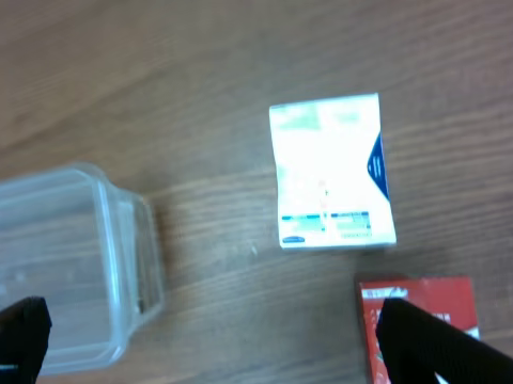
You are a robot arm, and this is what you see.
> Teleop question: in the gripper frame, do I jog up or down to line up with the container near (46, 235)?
down
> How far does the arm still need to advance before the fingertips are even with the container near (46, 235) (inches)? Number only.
9.0
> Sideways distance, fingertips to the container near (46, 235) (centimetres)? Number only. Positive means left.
16.6
